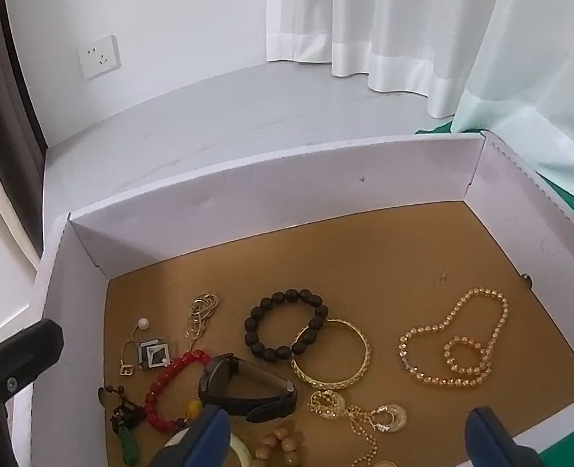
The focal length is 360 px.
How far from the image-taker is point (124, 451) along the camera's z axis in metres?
0.213

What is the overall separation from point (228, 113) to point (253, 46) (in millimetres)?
321

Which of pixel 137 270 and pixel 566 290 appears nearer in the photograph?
pixel 566 290

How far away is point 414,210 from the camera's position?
39.4 centimetres

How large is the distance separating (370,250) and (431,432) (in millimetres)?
185

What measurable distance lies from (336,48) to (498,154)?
0.529 m

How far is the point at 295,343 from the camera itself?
0.890 ft

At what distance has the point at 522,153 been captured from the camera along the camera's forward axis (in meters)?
0.487

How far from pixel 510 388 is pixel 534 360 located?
0.134 ft

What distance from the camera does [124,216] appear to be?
12.51 inches

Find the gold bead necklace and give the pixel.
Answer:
[455, 344]

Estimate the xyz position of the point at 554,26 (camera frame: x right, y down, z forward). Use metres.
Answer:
(0.351, -0.327, 0.354)

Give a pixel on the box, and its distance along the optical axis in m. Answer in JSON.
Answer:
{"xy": [258, 185], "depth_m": 0.341}

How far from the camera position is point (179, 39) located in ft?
2.477

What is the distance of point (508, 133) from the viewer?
0.507 metres

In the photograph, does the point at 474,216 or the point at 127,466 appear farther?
the point at 474,216

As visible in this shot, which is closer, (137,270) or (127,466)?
(127,466)

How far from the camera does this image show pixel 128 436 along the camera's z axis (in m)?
0.222

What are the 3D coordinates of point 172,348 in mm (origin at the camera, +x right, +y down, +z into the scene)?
(-99, 92, 284)
